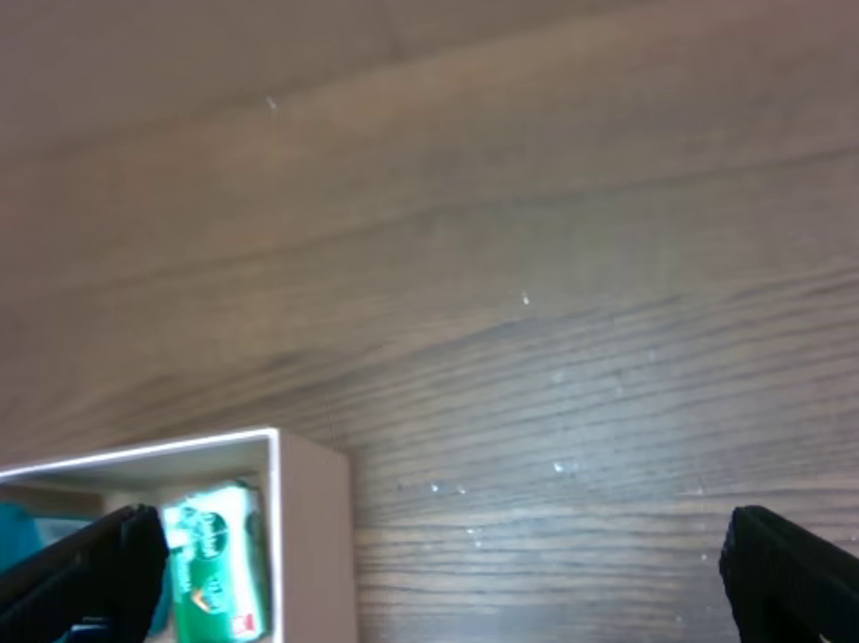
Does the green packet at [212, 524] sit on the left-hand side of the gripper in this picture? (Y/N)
Y

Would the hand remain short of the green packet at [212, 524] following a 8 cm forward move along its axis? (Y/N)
Y

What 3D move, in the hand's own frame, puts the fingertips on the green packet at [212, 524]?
left: 13.7 cm, down: 18.8 cm and forward: 20.1 cm

